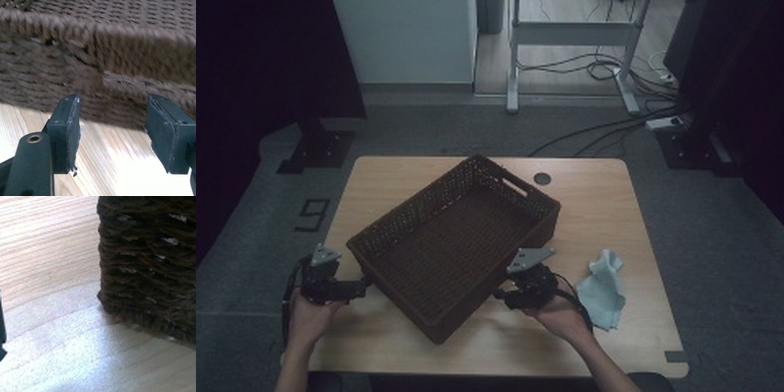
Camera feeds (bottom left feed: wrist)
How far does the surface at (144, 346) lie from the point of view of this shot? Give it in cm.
15.1 centimeters

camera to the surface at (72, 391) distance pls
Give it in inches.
5.7 inches

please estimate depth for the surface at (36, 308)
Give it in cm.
16.4 centimeters

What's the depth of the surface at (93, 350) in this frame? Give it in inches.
6.0 inches

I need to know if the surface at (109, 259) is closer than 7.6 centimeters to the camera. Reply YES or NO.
NO

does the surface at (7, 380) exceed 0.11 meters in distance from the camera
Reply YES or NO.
YES

